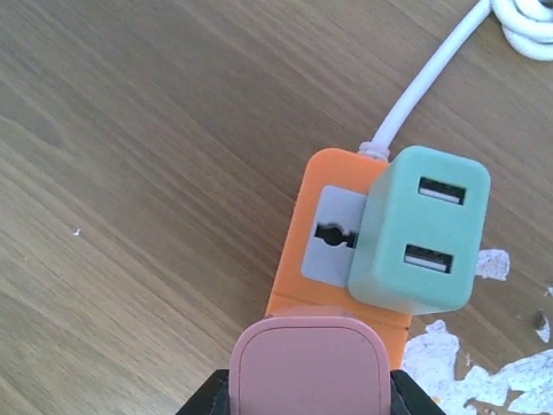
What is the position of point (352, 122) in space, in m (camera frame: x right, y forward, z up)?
(0.033, 0.197, 0.037)

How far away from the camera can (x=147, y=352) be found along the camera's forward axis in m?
0.175

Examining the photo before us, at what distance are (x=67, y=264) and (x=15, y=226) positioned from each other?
2.6 centimetres

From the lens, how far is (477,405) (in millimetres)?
171

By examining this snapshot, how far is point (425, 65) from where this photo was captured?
0.200 meters

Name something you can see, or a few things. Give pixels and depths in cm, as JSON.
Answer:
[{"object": "orange power strip", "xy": [287, 288], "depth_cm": 15.0}, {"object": "green block", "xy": [420, 233], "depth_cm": 11.0}, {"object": "pink block", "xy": [308, 406], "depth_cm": 7.6}]

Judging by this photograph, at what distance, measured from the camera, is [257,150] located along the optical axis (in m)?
0.194

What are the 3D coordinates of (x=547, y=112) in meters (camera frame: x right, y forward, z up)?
(0.123, 0.199, 0.043)

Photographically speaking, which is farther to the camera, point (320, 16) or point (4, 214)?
point (320, 16)

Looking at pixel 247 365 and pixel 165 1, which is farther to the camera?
pixel 165 1

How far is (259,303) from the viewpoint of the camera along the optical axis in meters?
0.179

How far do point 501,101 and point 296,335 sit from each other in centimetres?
17.0

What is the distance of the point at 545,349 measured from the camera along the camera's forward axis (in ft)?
0.577

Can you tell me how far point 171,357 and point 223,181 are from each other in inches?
2.88

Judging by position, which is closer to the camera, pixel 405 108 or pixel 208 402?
pixel 208 402

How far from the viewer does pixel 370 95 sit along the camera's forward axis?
7.86 inches

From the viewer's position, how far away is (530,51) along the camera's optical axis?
0.654ft

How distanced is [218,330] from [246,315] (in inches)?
0.48
